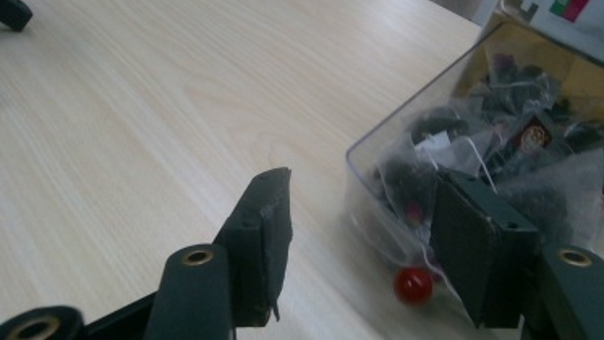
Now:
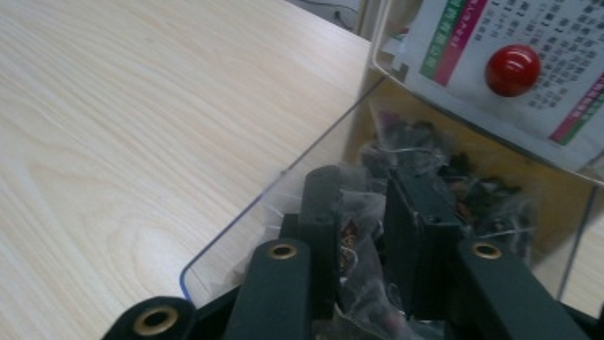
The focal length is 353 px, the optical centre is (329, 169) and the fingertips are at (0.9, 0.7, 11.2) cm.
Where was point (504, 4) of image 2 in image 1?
out of view
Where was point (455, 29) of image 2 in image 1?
out of view
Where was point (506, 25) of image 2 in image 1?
out of view
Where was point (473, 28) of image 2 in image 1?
out of view
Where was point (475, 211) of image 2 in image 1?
[576, 147]
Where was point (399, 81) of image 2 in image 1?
[524, 22]
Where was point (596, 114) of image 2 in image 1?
out of view
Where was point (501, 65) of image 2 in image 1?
out of view
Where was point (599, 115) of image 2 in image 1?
out of view
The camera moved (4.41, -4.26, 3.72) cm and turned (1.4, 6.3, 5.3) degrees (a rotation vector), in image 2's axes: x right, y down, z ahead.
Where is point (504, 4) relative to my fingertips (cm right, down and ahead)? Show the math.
Match in image 1: out of view, so can't triangulate
Depth ≈ 11.8 cm
Right of the camera = (x − centre x) × depth ÷ focal length = (504 − 329) × 11.8 ÷ 353 = 5.8 cm
Down from the camera = (y − centre y) × depth ÷ focal length = (4 − 169) × 11.8 ÷ 353 = -5.5 cm
From the fingertips = (right, down, depth) − fingertips = (5.8, -5.5, 11.8) − (0.9, 0.7, 11.2) = (4.9, -6.2, 0.6) cm
Is that point where the fingertips would close? no
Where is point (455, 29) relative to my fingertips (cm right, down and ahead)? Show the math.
Match in image 1: out of view, so can't triangulate
Depth ≈ 13.2 cm
Right of the camera = (x − centre x) × depth ÷ focal length = (455 − 329) × 13.2 ÷ 353 = 4.7 cm
Down from the camera = (y − centre y) × depth ÷ focal length = (29 − 169) × 13.2 ÷ 353 = -5.2 cm
From the fingertips = (right, down, depth) − fingertips = (4.7, -5.2, 13.2) − (0.9, 0.7, 11.2) = (3.8, -5.9, 2.0) cm
Is that point where the fingertips would close? no
